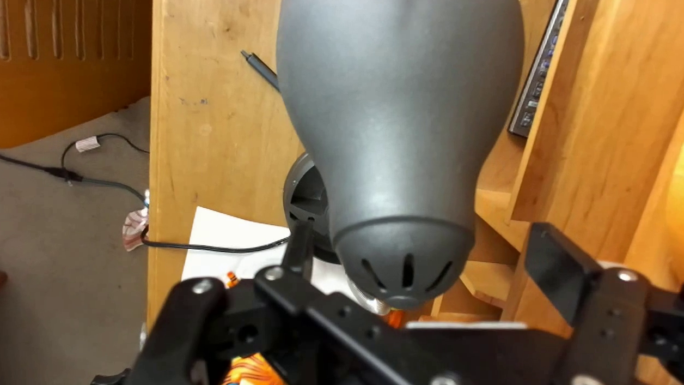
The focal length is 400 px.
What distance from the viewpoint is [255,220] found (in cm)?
56.0

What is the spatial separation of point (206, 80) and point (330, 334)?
0.48 metres

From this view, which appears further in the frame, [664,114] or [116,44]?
[116,44]

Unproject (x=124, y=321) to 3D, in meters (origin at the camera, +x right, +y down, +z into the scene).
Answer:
(-0.751, 0.446, 1.386)

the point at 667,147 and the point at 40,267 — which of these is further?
the point at 40,267

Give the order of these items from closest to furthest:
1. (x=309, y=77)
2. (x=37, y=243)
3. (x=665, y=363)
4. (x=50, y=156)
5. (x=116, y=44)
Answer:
(x=665, y=363) → (x=309, y=77) → (x=116, y=44) → (x=50, y=156) → (x=37, y=243)

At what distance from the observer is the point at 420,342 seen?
0.08 m

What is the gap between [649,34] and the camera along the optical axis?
163 millimetres

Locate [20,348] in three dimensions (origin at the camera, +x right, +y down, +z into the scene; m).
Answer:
(-1.097, 0.531, 1.370)

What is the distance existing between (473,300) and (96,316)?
4.541 feet

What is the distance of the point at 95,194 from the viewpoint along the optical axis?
4.085 feet

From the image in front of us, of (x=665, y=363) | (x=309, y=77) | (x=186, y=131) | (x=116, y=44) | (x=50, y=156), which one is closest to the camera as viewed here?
(x=665, y=363)

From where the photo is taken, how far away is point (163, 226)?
1.801ft

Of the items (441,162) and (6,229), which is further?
(6,229)

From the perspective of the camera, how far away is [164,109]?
503 millimetres

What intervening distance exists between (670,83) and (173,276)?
0.58 metres

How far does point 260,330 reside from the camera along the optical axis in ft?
0.38

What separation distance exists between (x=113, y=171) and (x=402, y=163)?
4.277 ft

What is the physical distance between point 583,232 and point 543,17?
0.26 m

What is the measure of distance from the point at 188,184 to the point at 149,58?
0.35 meters

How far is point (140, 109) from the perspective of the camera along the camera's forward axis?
119.2 centimetres

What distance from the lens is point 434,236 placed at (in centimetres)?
14.6

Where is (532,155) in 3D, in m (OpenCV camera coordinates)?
(0.148, -0.029, 0.310)
